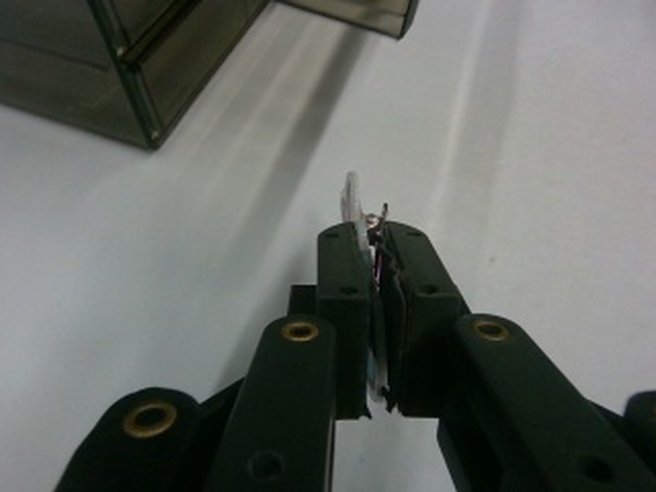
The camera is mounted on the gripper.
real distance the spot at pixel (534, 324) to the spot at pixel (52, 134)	183 millimetres.
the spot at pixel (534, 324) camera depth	136 millimetres.
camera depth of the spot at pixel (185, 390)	122 millimetres.
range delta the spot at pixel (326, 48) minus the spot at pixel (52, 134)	32 millimetres.
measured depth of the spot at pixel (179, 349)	128 millimetres.
